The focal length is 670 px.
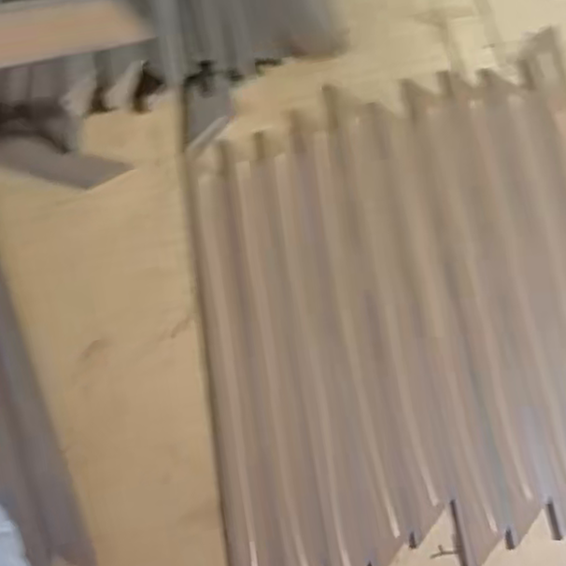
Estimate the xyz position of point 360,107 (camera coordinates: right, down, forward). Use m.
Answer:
(0.089, -0.203, 0.813)

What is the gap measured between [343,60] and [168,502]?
1.822 feet

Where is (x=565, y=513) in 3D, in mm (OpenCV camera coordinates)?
(273, 225, 660)

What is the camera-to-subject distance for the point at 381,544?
647 mm

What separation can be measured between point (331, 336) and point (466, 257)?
17.2 centimetres

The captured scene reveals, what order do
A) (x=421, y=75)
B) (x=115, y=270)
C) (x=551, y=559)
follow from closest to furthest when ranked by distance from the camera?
(x=551, y=559)
(x=115, y=270)
(x=421, y=75)

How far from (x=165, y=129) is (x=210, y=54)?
0.097m

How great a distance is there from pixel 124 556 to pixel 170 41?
0.560 m

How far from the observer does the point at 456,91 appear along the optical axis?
0.821 metres

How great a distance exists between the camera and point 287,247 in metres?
0.761

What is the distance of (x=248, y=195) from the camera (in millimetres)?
775

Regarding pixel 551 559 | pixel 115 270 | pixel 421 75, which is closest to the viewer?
pixel 551 559

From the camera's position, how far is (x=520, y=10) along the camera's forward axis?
86.5 centimetres

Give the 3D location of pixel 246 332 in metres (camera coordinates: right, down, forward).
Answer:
(-0.041, 0.055, 0.723)

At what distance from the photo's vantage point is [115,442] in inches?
27.24

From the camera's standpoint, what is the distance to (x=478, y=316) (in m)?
0.723

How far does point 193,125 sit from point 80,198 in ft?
0.518

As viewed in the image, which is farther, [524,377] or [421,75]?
[421,75]

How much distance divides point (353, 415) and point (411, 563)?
0.153 metres

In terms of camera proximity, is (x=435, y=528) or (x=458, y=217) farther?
(x=458, y=217)

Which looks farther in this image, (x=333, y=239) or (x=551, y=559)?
(x=333, y=239)

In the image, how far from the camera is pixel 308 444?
0.677 m

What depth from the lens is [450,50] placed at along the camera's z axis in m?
0.846
